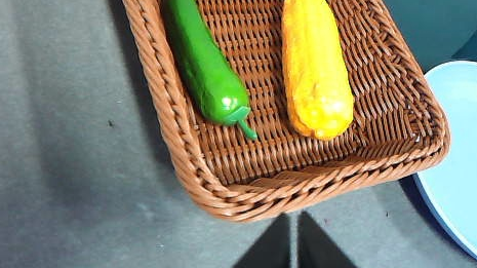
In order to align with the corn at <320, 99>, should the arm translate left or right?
right

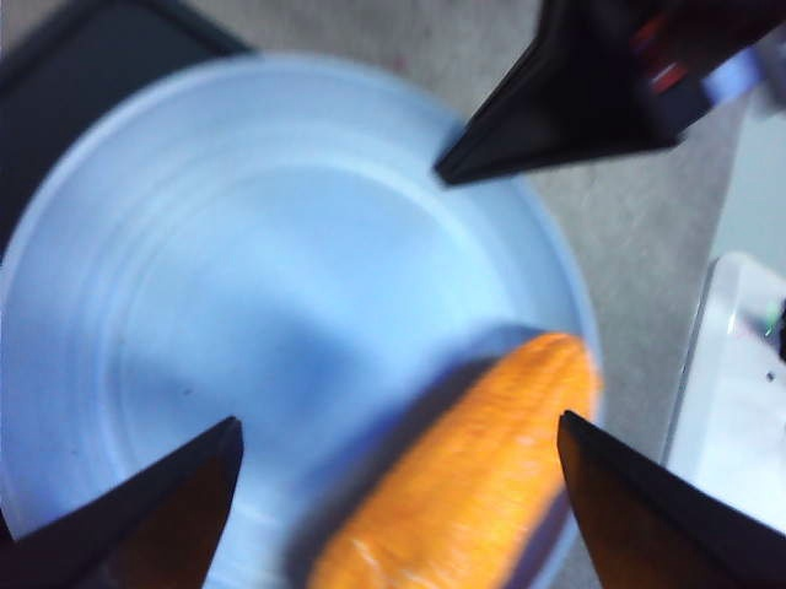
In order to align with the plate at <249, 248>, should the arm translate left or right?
left

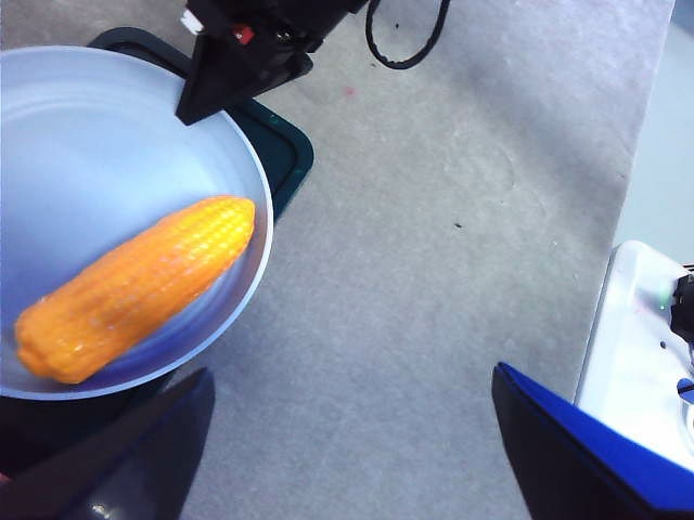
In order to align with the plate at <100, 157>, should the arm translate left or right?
left

